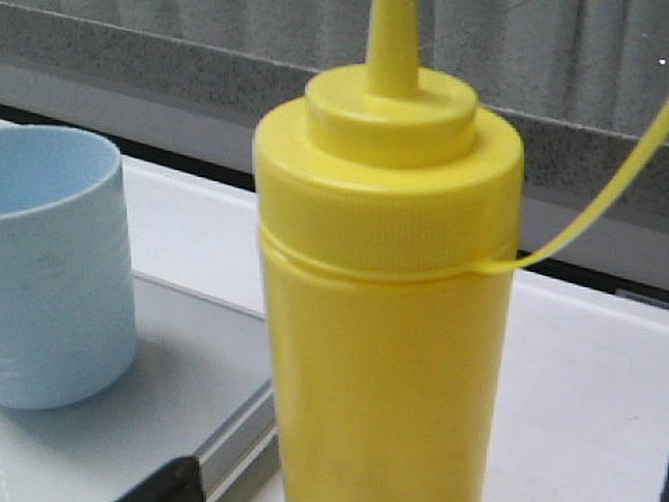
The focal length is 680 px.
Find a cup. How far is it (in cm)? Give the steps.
Position in the image: (64, 333)
Endpoints: (64, 127), (64, 405)
Size in pixels = 405 − 127 = 278 px
Real size ≈ 10.2 cm
Depth = focal length × real size / size in pixels = 680 × 10.2 / 278 = 24.9 cm
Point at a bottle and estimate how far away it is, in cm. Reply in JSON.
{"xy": [389, 175], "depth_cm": 13.5}
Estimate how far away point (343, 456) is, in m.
0.168
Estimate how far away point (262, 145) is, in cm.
14.4
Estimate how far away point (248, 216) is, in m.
0.467
